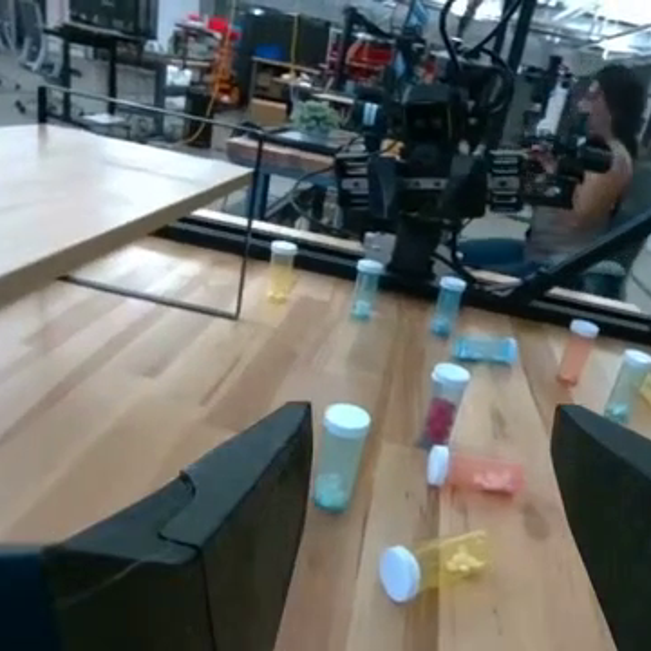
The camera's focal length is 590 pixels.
Is the yellow bottle at (x=445, y=561) over 1.5 centimeters across? Write 1 for yes and 0 for no.

1

what's the camera-frame offset from the pink bottle at (x=469, y=472) to the yellow bottle at (x=445, y=561) (left/right, up/down, forward/back)? Report lengths in centimeters. Use signs: + is right and down and forward.

-2.5, 3.0, -8.6

